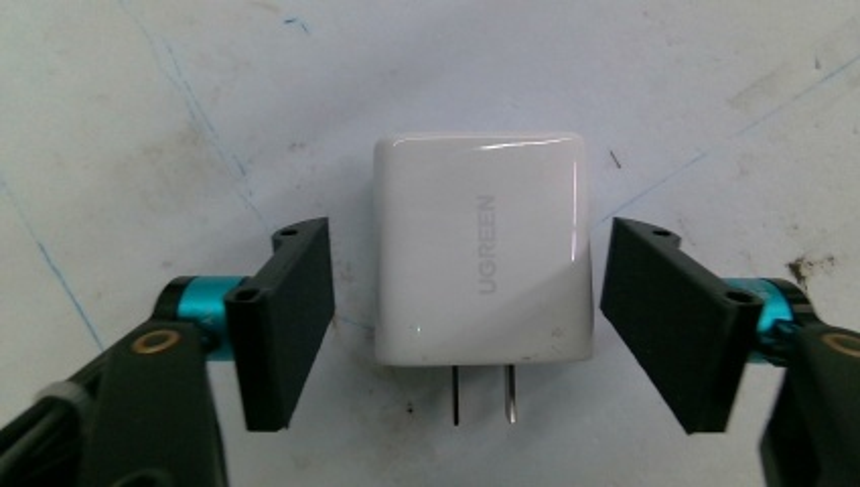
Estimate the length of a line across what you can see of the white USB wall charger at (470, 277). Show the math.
Real span ~ 4.7 cm
Opposite edges: (376, 277), (591, 277)
Span in the image = 591 - 376 = 215 px
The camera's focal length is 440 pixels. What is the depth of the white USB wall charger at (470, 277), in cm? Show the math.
Distance from the camera = focal length * real span / span in the image = 440 * 4.7 / 215 = 9.6 cm
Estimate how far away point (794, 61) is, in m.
0.124
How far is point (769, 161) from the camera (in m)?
0.121
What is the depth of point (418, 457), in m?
0.115
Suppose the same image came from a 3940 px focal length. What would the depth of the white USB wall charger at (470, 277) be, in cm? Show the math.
Distance from the camera = focal length * real span / span in the image = 3940 * 4.7 / 215 = 86.1 cm
